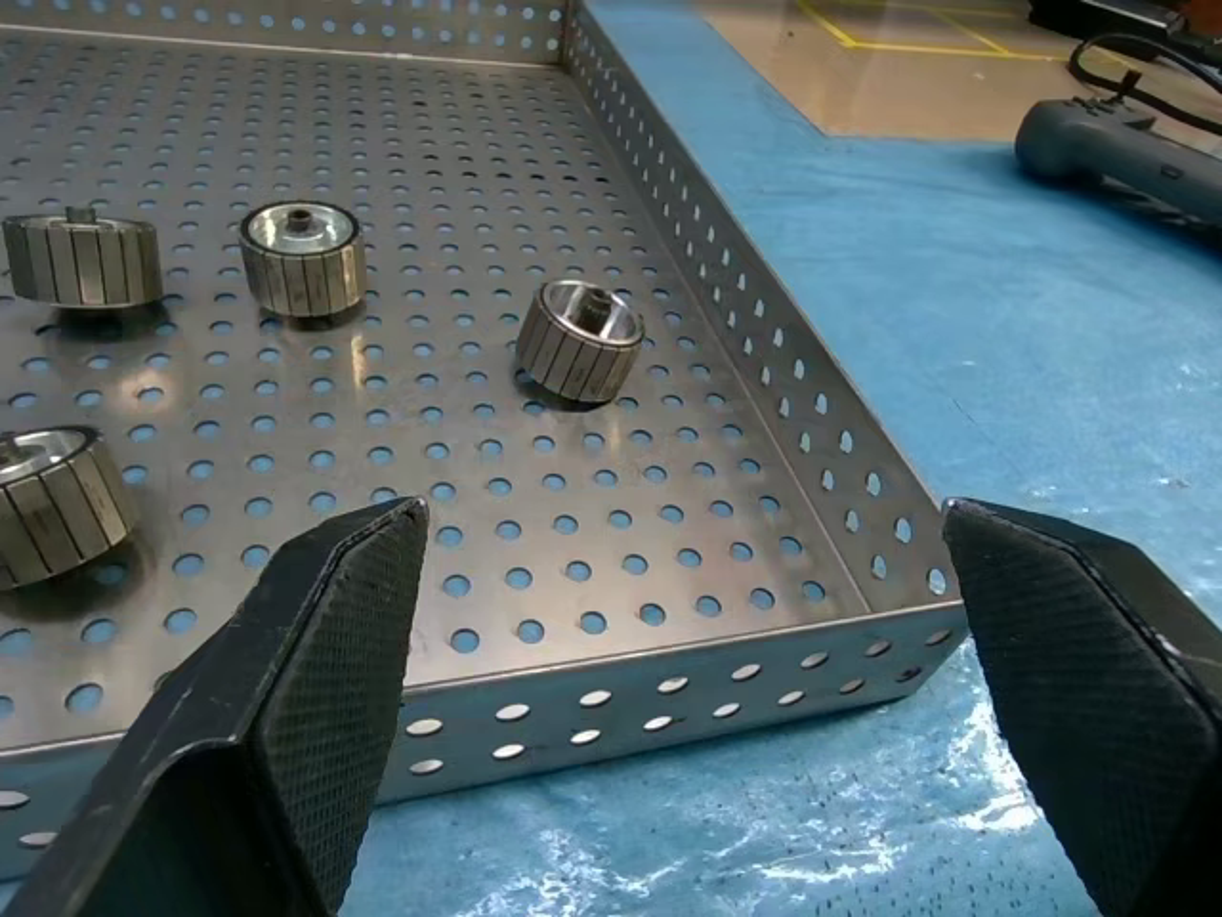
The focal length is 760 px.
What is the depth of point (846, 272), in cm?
31.8
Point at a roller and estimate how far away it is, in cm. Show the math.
Pixel: (579, 341)
Opposite edges: (525, 315), (631, 368)
Size in the image = √((631 - 525)² + (368 - 315)²) = 119 px
Physical size ≈ 3.5 cm
Depth = focal length · physical size / size in the image = 760 · 3.5 / 119 = 22.4 cm
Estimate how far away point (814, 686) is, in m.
0.154
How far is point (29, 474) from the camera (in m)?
0.144
